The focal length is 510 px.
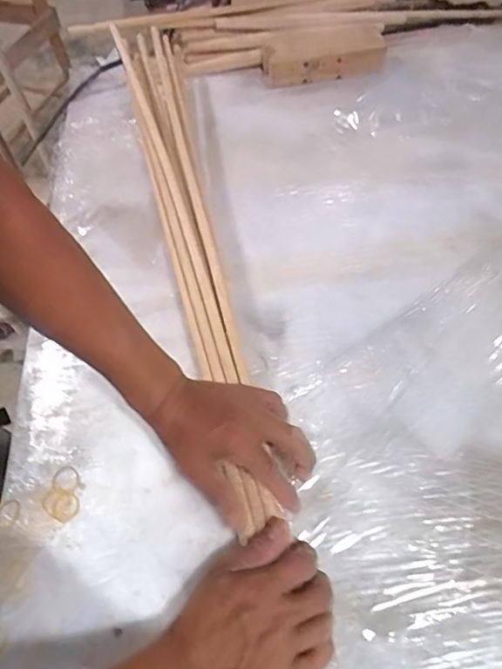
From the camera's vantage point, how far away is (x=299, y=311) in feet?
2.144

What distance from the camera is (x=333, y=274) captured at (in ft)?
2.221

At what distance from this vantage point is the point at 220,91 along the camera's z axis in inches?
36.67

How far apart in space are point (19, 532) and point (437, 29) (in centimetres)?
111.9

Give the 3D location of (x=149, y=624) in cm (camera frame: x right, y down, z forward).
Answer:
(-9.2, 26.4, 46.7)

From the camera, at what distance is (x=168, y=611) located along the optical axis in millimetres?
472

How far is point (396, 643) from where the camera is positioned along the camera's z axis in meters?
0.447

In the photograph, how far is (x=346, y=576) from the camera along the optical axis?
1.577ft

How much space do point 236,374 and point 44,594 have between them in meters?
0.283

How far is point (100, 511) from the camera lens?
527 millimetres

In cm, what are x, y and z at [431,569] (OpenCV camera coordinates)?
(16.8, 21.8, 47.7)

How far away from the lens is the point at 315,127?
0.866 m

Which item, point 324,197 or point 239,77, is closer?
point 324,197

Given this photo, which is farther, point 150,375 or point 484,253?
point 484,253

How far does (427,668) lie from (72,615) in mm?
319

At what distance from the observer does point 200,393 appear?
0.501 meters

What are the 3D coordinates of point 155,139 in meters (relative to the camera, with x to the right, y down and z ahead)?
(-0.138, -0.281, 0.741)

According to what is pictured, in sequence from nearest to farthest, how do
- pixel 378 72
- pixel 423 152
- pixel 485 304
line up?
pixel 485 304 < pixel 423 152 < pixel 378 72

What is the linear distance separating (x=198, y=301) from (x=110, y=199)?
0.301 m

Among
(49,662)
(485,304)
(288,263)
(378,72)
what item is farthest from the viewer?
(378,72)

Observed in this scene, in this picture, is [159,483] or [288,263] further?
[288,263]

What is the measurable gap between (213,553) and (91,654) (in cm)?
13.4

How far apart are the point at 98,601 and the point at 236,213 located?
0.512 metres
